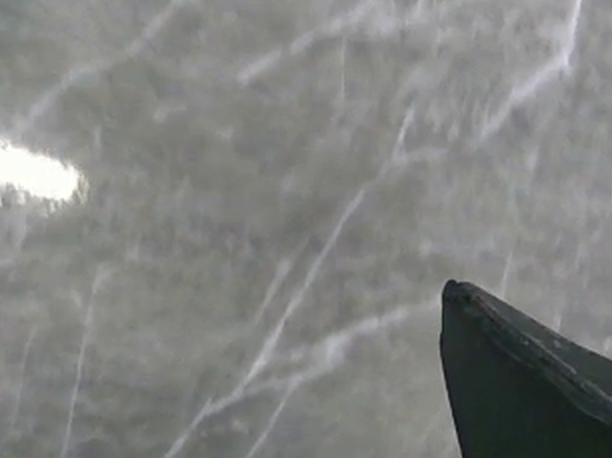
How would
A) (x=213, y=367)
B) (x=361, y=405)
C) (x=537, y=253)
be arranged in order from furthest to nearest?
(x=537, y=253) → (x=361, y=405) → (x=213, y=367)

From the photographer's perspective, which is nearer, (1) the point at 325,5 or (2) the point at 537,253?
(1) the point at 325,5

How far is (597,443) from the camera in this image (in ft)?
0.287

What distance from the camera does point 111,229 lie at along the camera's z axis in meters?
0.333

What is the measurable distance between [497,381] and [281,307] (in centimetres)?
24.0

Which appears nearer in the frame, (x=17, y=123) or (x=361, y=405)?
(x=17, y=123)

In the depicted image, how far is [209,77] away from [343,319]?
0.127 metres

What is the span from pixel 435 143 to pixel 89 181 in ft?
0.549

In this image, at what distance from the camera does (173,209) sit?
1.123 feet

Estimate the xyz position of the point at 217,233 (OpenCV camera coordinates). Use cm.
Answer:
(-4.0, 0.2, 34.9)

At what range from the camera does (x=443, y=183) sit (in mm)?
388

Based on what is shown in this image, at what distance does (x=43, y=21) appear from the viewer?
0.326 m

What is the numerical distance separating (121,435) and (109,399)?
0.053 feet

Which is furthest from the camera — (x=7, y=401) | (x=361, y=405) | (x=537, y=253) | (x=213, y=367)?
(x=537, y=253)

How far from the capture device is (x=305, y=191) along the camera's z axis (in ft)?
1.193

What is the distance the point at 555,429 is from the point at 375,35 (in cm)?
30.4

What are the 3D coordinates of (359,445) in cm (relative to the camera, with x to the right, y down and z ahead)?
(2.4, 10.0, 36.8)

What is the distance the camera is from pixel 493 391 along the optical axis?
0.123 meters

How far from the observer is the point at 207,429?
344 millimetres

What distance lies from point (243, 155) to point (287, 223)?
0.037 meters

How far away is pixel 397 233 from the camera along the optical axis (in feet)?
1.242

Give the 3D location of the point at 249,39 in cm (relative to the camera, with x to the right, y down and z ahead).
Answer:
(-2.7, -8.8, 35.7)

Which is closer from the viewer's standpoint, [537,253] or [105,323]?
[105,323]
